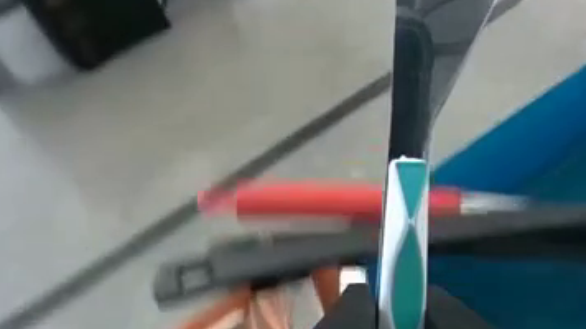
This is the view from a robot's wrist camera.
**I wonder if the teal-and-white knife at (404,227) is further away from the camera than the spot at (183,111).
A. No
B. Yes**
A. No

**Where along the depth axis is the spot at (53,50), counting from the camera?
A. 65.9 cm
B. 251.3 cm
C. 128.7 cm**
B. 251.3 cm

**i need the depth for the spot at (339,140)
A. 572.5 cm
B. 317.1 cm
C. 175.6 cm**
C. 175.6 cm

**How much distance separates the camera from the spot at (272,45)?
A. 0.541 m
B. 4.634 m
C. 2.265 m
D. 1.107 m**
C. 2.265 m

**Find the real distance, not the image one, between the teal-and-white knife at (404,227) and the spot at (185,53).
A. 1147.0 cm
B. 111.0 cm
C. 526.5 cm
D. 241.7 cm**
D. 241.7 cm

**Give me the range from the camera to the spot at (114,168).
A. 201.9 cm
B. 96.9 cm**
A. 201.9 cm

